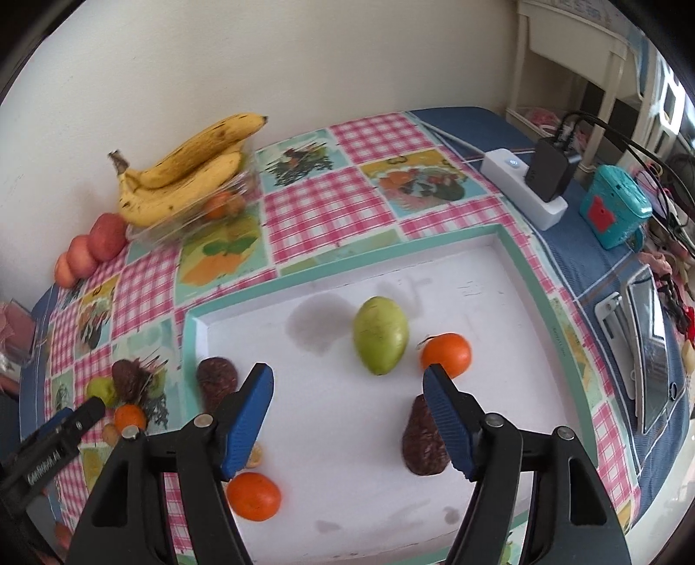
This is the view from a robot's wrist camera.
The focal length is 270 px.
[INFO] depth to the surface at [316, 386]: 0.191 m.
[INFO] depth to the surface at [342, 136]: 0.342 m.
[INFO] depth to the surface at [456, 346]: 0.159 m.
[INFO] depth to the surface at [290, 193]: 0.296 m.
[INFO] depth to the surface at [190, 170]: 0.259 m.
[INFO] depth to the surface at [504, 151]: 0.258 m.
